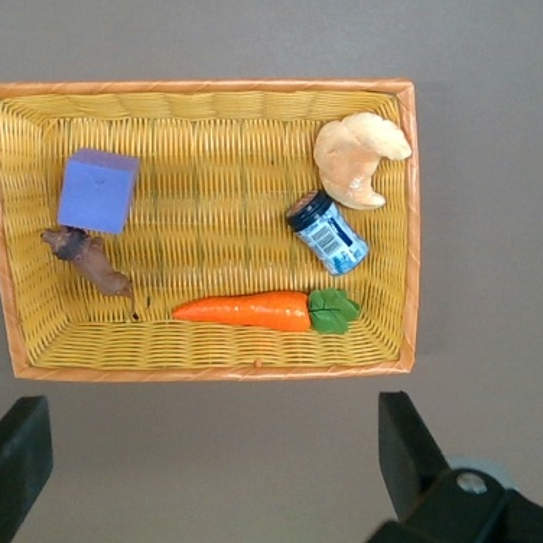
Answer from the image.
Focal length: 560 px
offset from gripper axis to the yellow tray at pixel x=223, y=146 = left 16 mm, up 65 mm
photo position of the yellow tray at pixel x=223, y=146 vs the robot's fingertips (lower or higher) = higher
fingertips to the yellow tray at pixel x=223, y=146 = 417 mm
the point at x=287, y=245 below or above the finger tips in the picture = above
